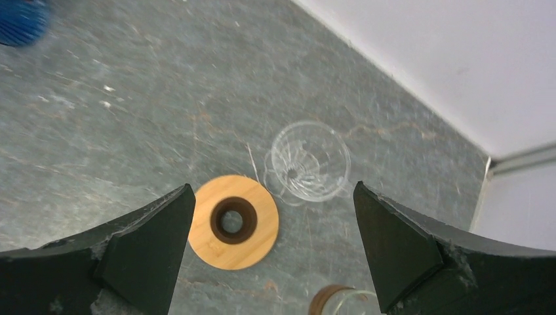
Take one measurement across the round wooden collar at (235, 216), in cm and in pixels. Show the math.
Real size ≈ 11.8 cm
Endpoints: (227, 269), (242, 176)
Size in the image = √((242 − 227)² + (269 − 176)²) = 94 px
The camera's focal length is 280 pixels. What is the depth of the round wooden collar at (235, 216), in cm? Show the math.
Distance = focal length × real size ÷ size in the image = 280 × 11.8 ÷ 94 = 35.1 cm
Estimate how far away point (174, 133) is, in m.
0.40
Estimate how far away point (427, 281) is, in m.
0.08
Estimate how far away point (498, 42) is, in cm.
42.5
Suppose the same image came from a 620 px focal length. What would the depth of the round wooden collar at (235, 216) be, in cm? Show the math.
Distance = focal length × real size ÷ size in the image = 620 × 11.8 ÷ 94 = 77.8 cm
